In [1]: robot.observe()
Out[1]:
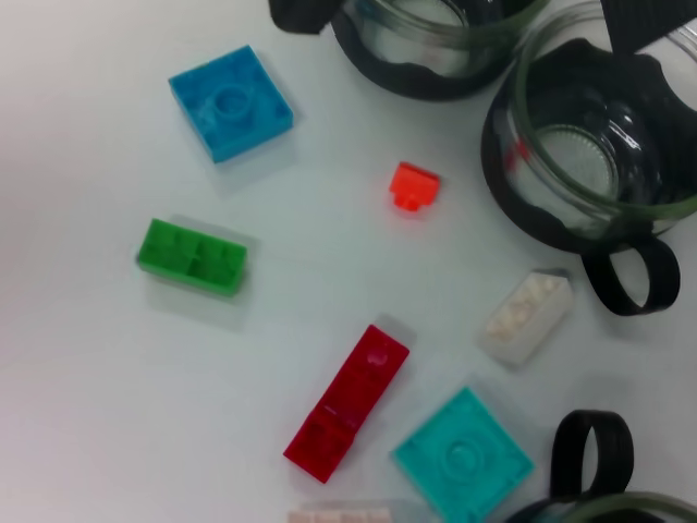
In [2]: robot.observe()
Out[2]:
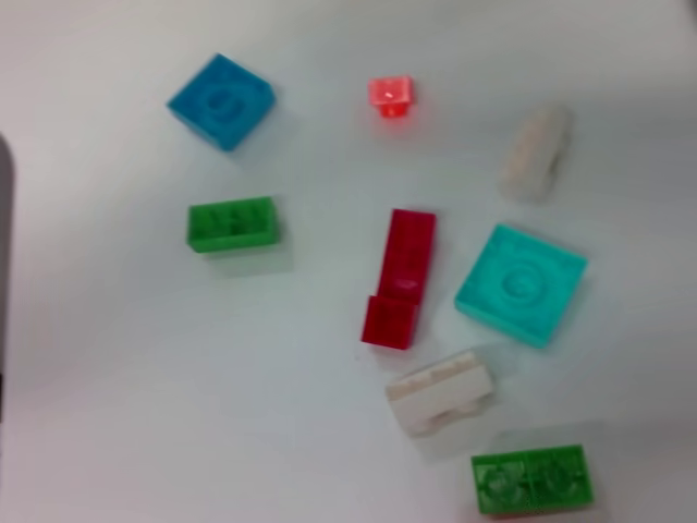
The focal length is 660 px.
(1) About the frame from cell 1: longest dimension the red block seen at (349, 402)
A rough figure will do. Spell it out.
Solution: five centimetres
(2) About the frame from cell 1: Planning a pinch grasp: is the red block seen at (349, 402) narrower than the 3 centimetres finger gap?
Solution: yes
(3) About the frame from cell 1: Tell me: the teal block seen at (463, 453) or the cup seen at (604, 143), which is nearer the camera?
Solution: the teal block
